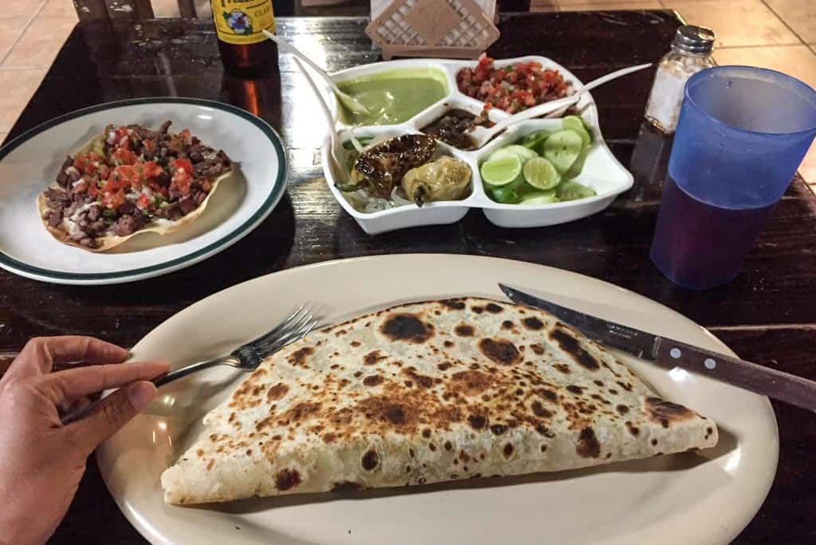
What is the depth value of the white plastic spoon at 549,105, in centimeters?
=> Roughly 72.8 centimetres.
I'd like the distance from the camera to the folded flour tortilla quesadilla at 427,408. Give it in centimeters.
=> That's 53.5 centimetres.
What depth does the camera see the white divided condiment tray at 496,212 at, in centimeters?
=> The camera is 66.0 centimetres from the white divided condiment tray at 496,212.
